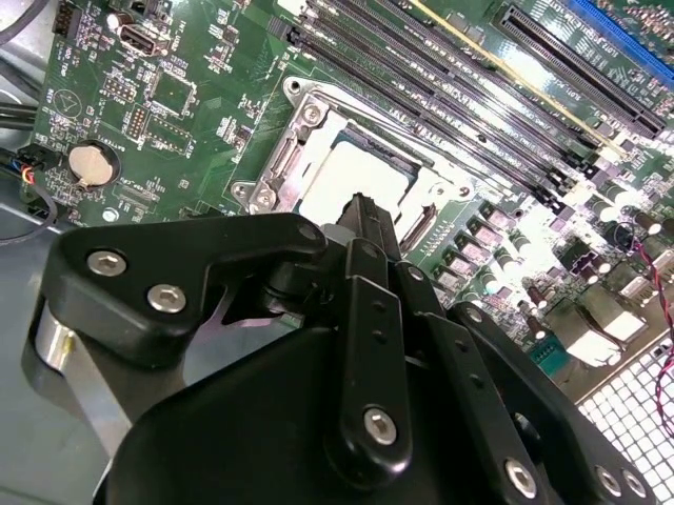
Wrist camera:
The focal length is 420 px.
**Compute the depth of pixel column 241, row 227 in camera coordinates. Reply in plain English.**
Pixel column 241, row 227 lies at roughly 4.0 inches from the camera.

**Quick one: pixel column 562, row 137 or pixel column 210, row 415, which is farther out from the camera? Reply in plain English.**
In terms of distance to the camera, between pixel column 210, row 415 and pixel column 562, row 137 the larger belongs to pixel column 562, row 137.

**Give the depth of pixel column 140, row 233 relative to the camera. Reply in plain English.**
In this image, the depth of pixel column 140, row 233 is roughly 3.3 inches.

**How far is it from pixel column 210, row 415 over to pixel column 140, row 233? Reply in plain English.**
Going straight from pixel column 210, row 415 to pixel column 140, row 233 covers 1.6 inches.

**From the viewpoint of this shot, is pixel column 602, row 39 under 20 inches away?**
Yes.

